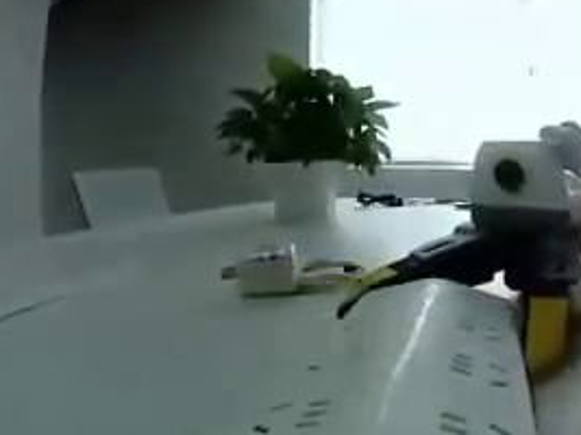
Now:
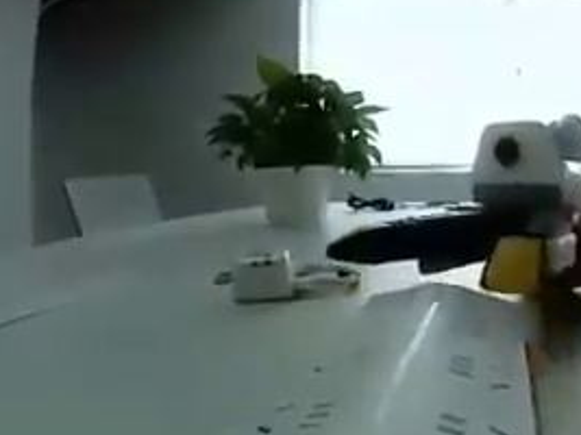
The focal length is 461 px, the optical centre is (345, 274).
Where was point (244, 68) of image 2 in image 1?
[254, 63]
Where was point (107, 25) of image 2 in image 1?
[118, 18]
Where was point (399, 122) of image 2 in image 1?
[409, 119]
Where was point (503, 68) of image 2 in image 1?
[514, 66]
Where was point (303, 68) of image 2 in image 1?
[313, 63]
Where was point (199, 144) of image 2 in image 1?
[208, 138]
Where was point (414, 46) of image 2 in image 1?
[425, 43]
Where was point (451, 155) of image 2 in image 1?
[457, 154]
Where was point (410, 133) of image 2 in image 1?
[421, 132]
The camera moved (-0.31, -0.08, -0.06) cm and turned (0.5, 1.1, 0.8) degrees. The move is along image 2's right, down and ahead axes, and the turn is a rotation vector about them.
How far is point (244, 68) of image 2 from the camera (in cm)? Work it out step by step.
In image 1: (254, 63)
Lens distortion: too large to triangulate
Estimated depth: about 243.0 cm
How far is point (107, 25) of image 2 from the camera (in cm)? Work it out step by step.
In image 1: (118, 18)
Lens distortion: too large to triangulate
Estimated depth: about 261.8 cm
